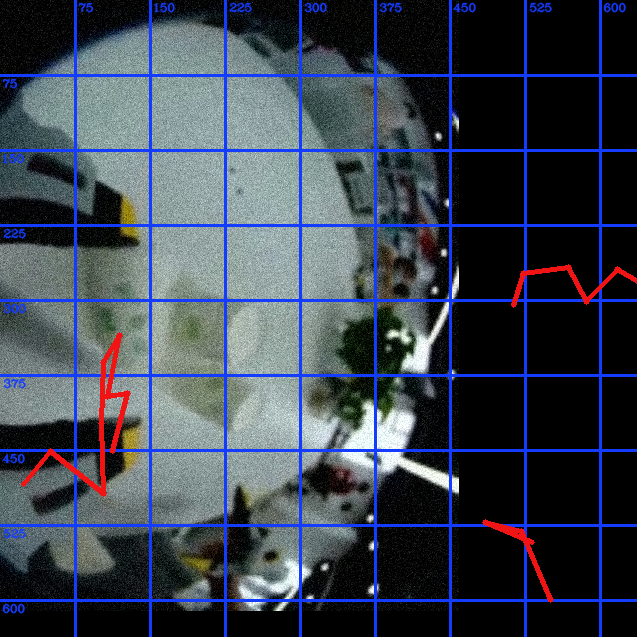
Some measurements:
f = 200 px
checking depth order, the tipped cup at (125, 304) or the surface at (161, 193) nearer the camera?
tipped cup at (125, 304)
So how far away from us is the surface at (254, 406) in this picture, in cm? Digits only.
19.2
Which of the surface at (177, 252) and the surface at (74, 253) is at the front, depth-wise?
surface at (74, 253)
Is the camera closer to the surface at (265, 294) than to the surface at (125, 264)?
No
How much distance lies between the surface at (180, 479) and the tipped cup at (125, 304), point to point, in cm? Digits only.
30.2
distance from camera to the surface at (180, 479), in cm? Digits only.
26.0
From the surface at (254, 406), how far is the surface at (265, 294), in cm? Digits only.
18.0
